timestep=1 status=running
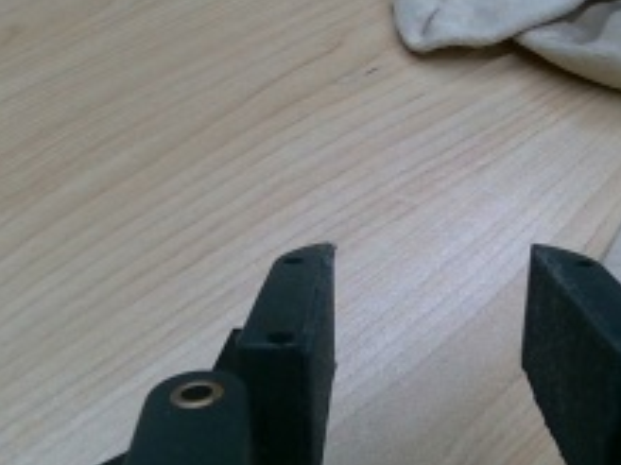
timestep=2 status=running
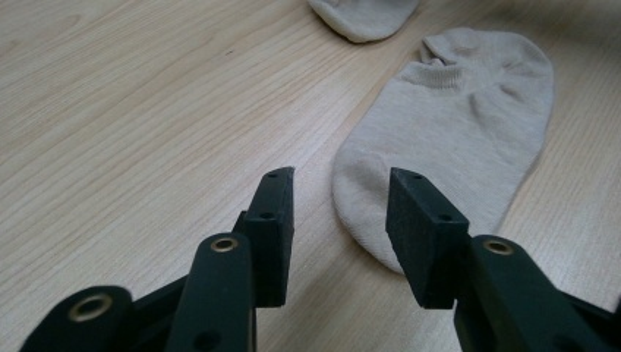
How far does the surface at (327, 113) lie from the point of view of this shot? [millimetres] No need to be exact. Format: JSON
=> {"result_mm": 181}
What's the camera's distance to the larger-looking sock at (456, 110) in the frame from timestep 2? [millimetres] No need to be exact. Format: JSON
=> {"result_mm": 180}
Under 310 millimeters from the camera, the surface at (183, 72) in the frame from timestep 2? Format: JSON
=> {"result": true}
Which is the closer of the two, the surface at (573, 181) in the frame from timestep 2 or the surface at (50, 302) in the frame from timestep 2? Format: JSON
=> {"result": "surface at (50, 302) in the frame from timestep 2"}
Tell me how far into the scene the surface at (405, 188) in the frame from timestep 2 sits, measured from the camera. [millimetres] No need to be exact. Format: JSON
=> {"result_mm": 90}
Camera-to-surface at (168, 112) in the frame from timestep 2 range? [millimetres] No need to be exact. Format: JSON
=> {"result_mm": 181}
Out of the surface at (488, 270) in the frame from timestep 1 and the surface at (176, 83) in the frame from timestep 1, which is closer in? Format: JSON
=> {"result": "surface at (488, 270) in the frame from timestep 1"}
